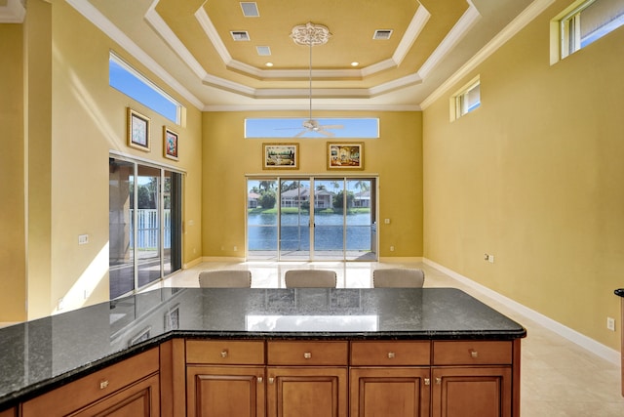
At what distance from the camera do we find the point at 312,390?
1448mm

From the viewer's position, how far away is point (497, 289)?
465 cm

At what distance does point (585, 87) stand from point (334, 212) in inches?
210

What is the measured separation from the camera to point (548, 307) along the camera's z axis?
363 centimetres

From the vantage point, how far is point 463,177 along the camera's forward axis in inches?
224

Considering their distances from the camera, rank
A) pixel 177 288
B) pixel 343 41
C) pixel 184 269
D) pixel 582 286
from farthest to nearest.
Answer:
pixel 184 269
pixel 343 41
pixel 582 286
pixel 177 288

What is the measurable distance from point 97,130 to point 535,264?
228 inches

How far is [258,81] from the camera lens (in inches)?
252

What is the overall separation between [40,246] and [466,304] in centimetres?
403

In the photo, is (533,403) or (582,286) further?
(582,286)

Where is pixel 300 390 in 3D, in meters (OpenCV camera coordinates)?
(-0.05, 0.85, 1.45)

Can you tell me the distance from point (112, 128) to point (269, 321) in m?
4.07

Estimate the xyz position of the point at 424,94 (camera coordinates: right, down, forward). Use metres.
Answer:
(2.49, -2.53, 6.86)

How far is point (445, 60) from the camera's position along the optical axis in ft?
17.1

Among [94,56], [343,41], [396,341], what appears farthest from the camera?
[343,41]

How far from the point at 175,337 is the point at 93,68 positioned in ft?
13.1

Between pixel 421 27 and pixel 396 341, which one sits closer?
pixel 396 341

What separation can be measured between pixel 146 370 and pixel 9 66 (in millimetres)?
4077

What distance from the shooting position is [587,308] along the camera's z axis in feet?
10.2

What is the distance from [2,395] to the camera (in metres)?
0.96

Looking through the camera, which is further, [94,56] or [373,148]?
[373,148]

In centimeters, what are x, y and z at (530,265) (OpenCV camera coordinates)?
(279, 72, 395)

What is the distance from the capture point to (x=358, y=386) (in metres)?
1.44
